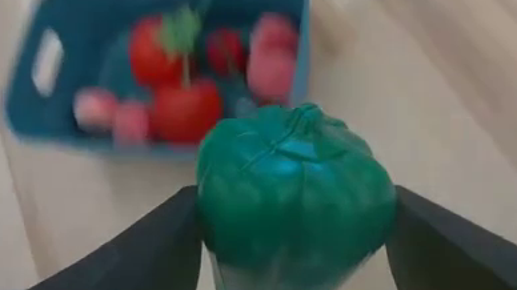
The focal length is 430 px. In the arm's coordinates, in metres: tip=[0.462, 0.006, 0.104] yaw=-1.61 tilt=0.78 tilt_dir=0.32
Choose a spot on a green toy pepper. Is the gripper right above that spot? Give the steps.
Green toy pepper: pixel (291, 210)
Where the gripper would land: (296, 199)
Error right in the picture ≈ 0.004 m
Error up in the picture ≈ -0.007 m
Picture right, in the arm's axes = (cos(yaw), sin(yaw)) = (cos(-1.61), sin(-1.61)) = (-0.039, -0.999)
Picture up, in the arm's axes = (-sin(yaw), cos(yaw)) = (0.999, -0.039)
Move = error right · picture right + error up · picture up = 0.004 · (-0.039, -0.999) + (-0.007) · (0.999, -0.039) = (-0.007, -0.004) m
New position = tip + move = (0.462, 0.006) + (-0.007, -0.004) = (0.455, 0.002) m
Distance to move = √((-0.007)² + (-0.004)²) = 0.008 m
Lined up (within 0.02 m)? 0.008 < 0.02, so yes
